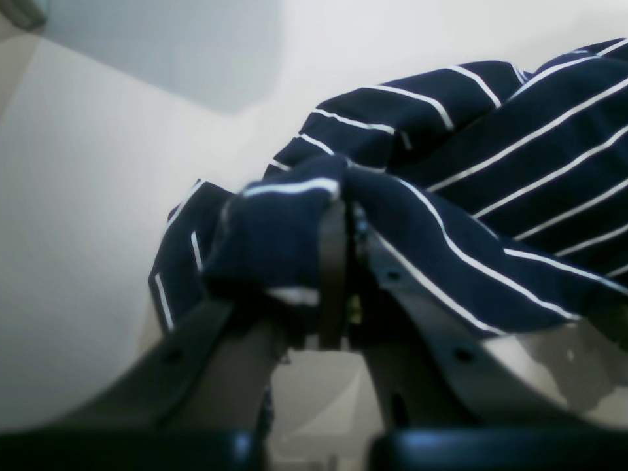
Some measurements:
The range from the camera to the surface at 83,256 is 24.7 cm.
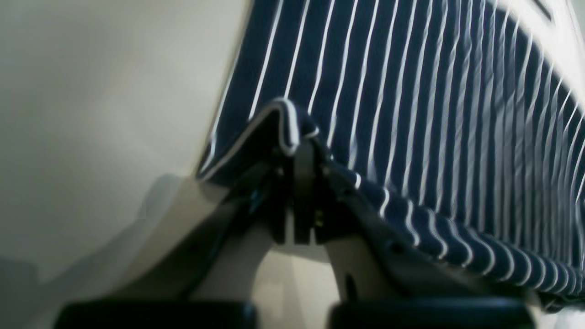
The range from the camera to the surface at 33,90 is 16.0 cm.
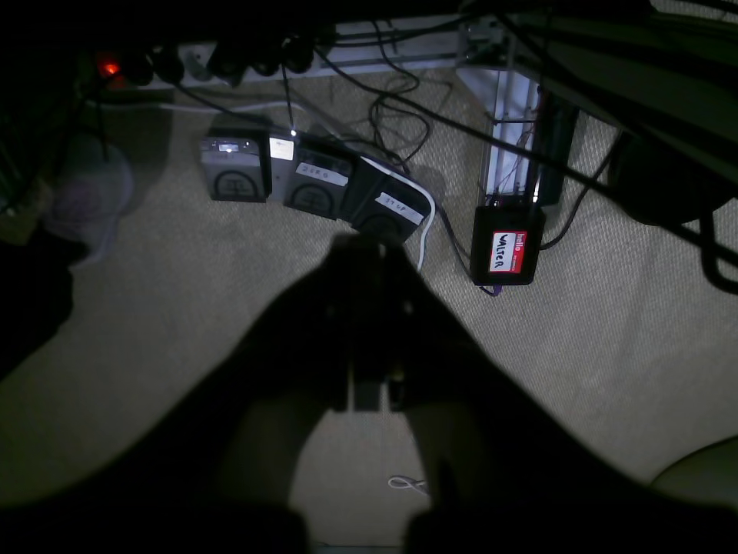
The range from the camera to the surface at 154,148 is 63.2 cm.
